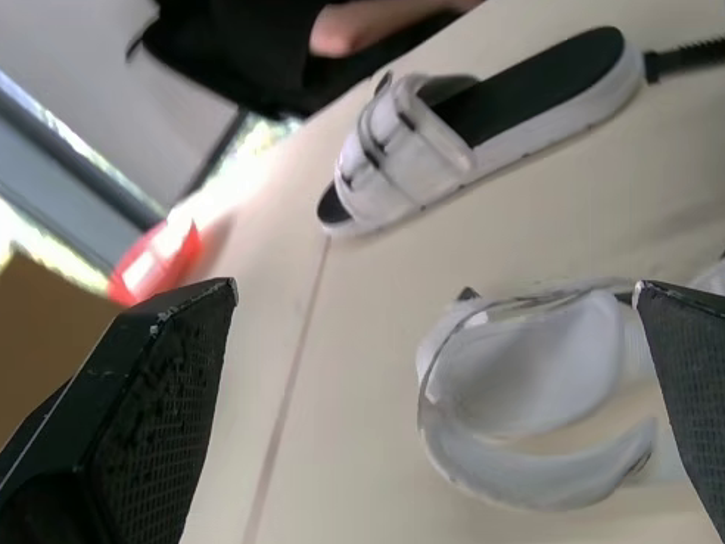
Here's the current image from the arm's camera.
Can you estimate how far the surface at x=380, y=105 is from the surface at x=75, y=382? Just about 337 mm.
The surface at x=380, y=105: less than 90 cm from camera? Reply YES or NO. YES
